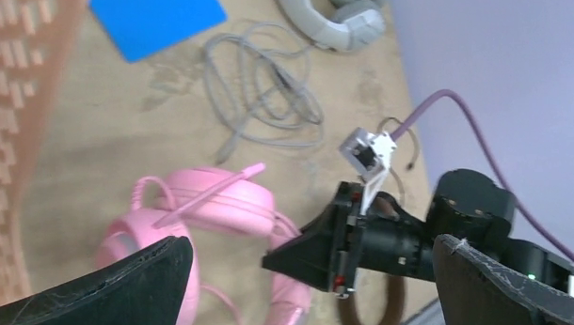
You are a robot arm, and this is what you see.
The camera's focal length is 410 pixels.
Which is closer to where the photo was taken from, the surface at (361, 187) or the surface at (470, 138)? Reply in plain English. -> The surface at (361, 187) is closest.
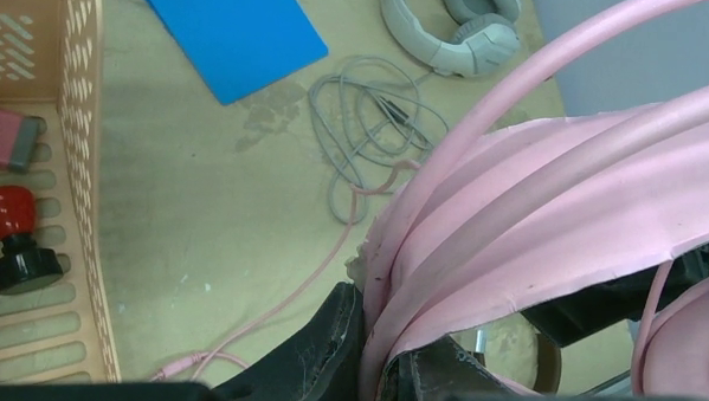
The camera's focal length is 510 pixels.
Which is closer to where the photo was taken from, the surface at (471, 138) or the surface at (223, 212)? Reply in plain English. -> The surface at (471, 138) is closest.
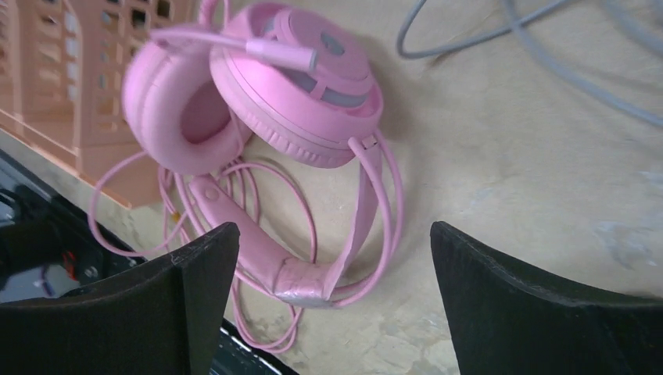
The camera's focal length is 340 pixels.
Which is closer to where the photo was taken from, the surface at (508, 266) or the surface at (355, 244)? Reply in plain English. -> The surface at (508, 266) is closest.
